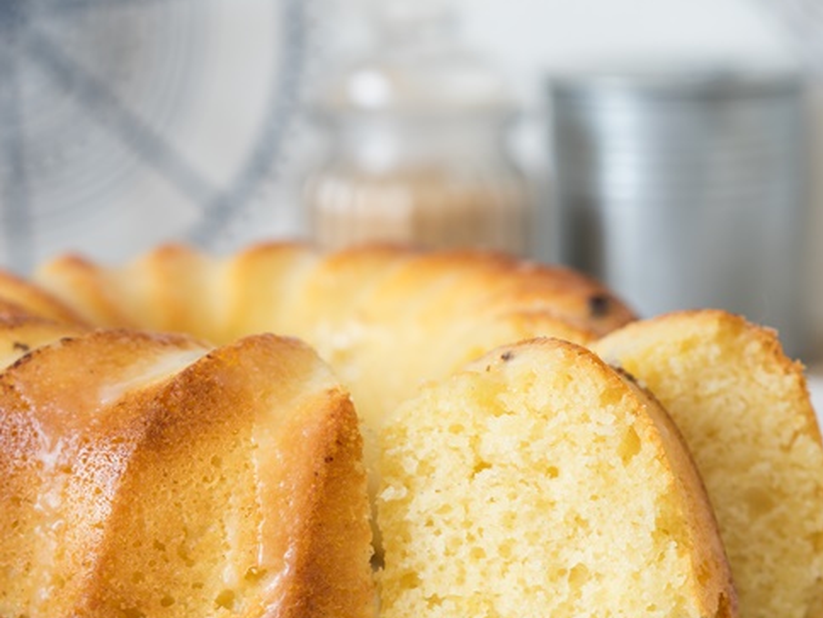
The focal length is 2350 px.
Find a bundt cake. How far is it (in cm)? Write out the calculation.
Pixel: (342, 305)
Opposite edges: (26, 305), (628, 320)
Size in pixels = √((628 − 26)² + (320 − 305)²) = 602 px
Physical size ≈ 16.8 cm
Distance = focal length × physical size ÷ size in pixels = 2350 × 16.8 ÷ 602 = 65.6 cm
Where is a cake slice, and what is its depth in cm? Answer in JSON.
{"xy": [541, 550], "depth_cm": 54.1}
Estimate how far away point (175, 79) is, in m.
0.908
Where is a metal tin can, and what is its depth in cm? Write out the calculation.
Pixel: (684, 188)
Opposite edges: (551, 75), (806, 341)
Size in pixels = √((806 − 551)² + (341 − 75)²) = 368 px
Physical size ≈ 13.1 cm
Distance = focal length × physical size ÷ size in pixels = 2350 × 13.1 ÷ 368 = 83.7 cm
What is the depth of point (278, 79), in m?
0.910
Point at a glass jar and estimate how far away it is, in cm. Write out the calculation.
Pixel: (419, 147)
Opposite edges: (407, 11), (429, 247)
Size in pixels = √((429 − 407)² + (247 − 11)²) = 237 px
Physical size ≈ 8.4 cm
Distance = focal length × physical size ÷ size in pixels = 2350 × 8.4 ÷ 237 = 83.3 cm
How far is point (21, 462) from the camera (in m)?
0.548
